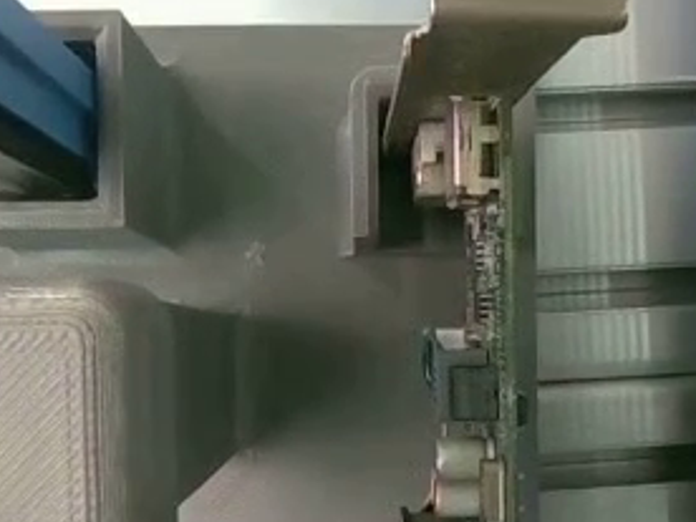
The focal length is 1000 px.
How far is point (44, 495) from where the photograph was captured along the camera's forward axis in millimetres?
73

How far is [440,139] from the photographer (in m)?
0.155

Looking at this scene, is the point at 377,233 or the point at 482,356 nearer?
the point at 482,356

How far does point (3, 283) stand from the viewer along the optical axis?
0.077 meters

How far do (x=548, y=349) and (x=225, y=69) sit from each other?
0.093m

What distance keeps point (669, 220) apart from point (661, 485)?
0.059 metres

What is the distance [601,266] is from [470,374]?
0.089 m

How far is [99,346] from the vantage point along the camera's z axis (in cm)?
7.5

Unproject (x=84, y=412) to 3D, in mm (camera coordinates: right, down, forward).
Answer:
(-20, 11, 74)

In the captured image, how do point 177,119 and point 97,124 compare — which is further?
point 177,119

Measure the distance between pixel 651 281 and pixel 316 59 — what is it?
0.088 m

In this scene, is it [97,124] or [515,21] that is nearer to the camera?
[515,21]

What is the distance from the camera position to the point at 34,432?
74mm

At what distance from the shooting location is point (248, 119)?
0.219m

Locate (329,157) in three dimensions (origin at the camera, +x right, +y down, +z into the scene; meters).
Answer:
(-0.004, -0.022, 0.218)

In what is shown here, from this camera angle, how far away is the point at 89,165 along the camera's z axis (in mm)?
178

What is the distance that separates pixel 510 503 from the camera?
0.433 ft

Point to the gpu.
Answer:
(477, 334)
